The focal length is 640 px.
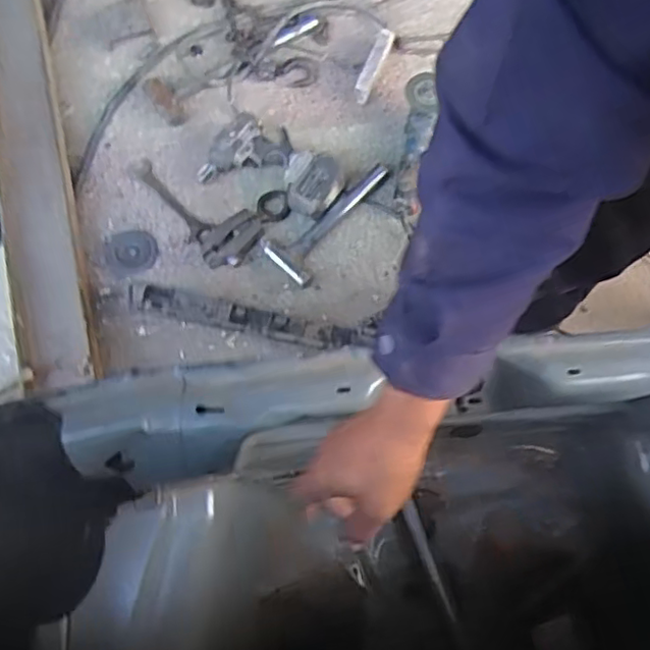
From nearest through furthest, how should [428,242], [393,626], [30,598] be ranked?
[428,242], [30,598], [393,626]

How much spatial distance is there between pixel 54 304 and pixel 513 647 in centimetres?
95.5

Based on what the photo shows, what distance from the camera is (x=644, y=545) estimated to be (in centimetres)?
99.0

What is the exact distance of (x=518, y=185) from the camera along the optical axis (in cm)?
34.3

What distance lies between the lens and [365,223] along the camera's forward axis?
1245 millimetres

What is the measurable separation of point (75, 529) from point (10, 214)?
706 mm

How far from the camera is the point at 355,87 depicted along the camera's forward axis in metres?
1.311

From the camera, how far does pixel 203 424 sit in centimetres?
67.7

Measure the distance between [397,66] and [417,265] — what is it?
105.8cm

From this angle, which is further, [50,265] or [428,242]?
[50,265]

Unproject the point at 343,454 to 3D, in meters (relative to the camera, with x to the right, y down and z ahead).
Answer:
(0.017, 0.107, 0.543)

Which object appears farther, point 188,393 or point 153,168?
point 153,168

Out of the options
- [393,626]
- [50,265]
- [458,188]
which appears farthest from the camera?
[50,265]

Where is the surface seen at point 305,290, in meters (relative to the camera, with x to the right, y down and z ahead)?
(-0.036, -0.066, 1.209)

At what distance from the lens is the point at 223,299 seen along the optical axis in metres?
1.185

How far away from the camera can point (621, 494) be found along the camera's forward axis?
1017mm

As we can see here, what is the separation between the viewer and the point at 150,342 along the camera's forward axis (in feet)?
3.981

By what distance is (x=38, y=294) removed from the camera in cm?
117.6

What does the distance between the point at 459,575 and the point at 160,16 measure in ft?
4.259

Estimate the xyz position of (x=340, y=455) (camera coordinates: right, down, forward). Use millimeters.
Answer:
(14, 108, 545)

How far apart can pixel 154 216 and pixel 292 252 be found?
28.8 centimetres

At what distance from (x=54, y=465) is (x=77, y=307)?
586mm
